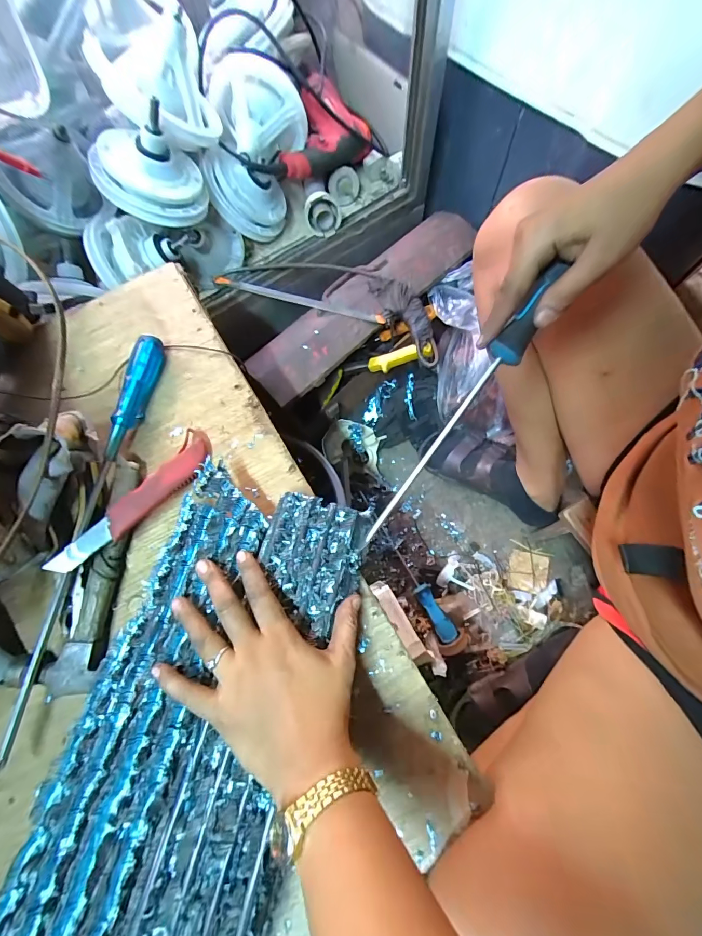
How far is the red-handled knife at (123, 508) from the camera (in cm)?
35.3
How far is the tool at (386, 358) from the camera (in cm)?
61.0
